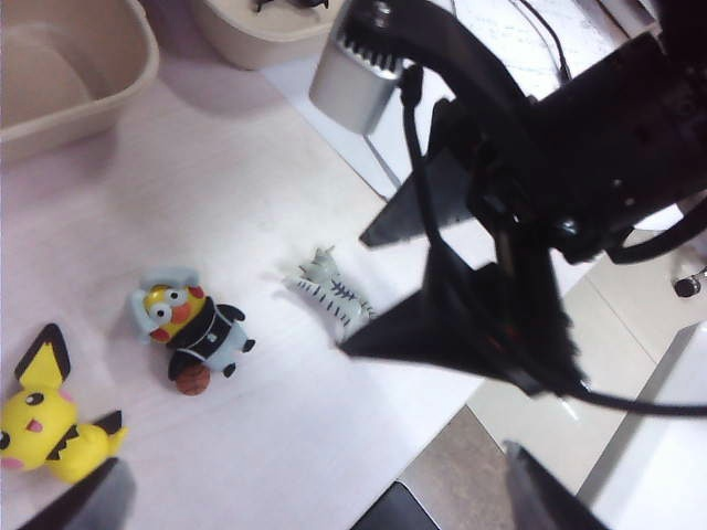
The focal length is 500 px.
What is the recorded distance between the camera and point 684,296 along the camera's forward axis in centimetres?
154.0

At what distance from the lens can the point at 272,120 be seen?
33.3 centimetres

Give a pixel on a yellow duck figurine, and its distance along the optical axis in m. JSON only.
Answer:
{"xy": [193, 332], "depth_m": 0.237}

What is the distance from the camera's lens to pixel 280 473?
0.833 ft

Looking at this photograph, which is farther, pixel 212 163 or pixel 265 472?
pixel 212 163

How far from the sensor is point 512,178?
18.4 centimetres

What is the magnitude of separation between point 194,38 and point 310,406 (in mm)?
249

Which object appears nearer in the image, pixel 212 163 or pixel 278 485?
pixel 278 485

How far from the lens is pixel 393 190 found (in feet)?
1.152

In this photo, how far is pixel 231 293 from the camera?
0.914 ft

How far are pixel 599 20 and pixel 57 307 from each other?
0.596m

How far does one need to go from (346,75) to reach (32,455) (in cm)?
18.7

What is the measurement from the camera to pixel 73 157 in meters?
0.272

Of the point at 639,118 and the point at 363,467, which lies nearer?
the point at 639,118

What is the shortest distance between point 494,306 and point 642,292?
156.7 centimetres

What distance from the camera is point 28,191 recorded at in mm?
256

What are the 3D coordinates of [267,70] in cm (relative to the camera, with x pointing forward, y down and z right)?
(34.7, -13.5, -6.6)

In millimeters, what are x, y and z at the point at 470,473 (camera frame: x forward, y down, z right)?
(1088, 447, 231)

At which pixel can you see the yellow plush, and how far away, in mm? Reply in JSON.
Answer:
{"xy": [44, 414], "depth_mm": 200}
